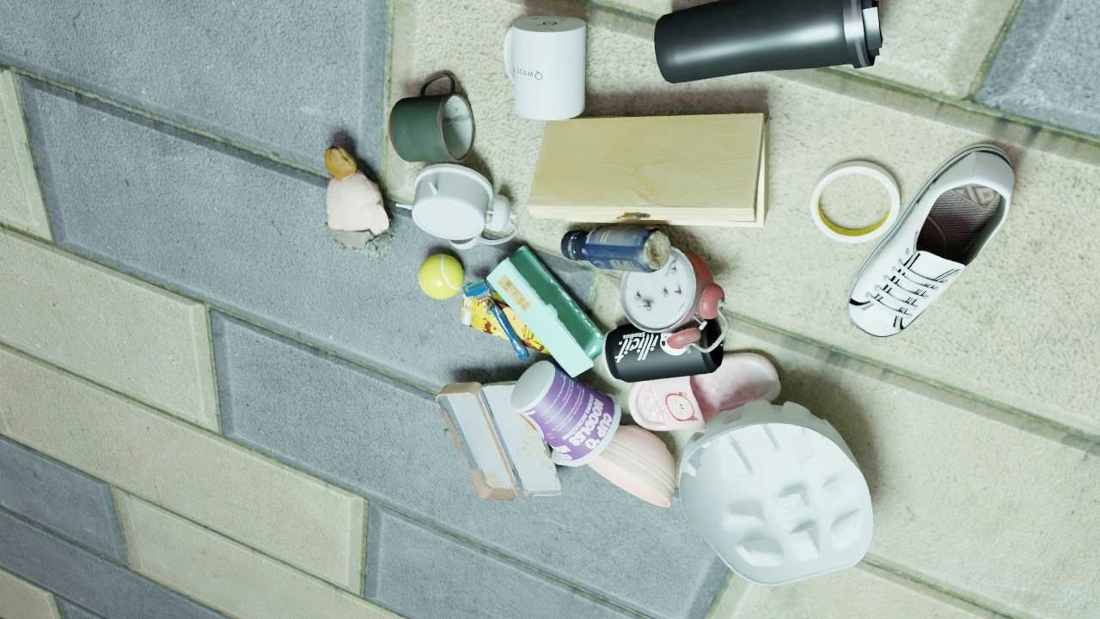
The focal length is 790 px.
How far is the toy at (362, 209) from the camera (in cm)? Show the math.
Edge pixels: (343, 148), (346, 247)
True size parallel to the image plane ≈ 14.0 cm
Size in the image = √((346 - 343)² + (247 - 148)²) = 99 px
Depth = focal length · true size / size in the image = 790 · 14.0 / 99 = 111.7 cm
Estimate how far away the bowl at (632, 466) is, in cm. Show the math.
Edge pixels: (594, 457), (670, 505)
True size parallel to the image plane ≈ 13.1 cm
Size in the image = √((670 - 594)² + (505 - 457)²) = 90 px
Depth = focal length · true size / size in the image = 790 · 13.1 / 90 = 115.0 cm
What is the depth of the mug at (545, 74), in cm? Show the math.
Edge pixels: (545, 15), (545, 120)
True size parallel to the image plane ≈ 12.3 cm
Size in the image = 120 - 15 = 105 px
Depth = focal length · true size / size in the image = 790 · 12.3 / 105 = 92.5 cm
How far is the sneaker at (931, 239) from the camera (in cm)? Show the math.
Edge pixels: (1004, 153), (861, 330)
True size parallel to the image plane ≈ 24.9 cm
Size in the image = √((1004 - 861)² + (330 - 153)²) = 228 px
Depth = focal length · true size / size in the image = 790 · 24.9 / 228 = 86.3 cm
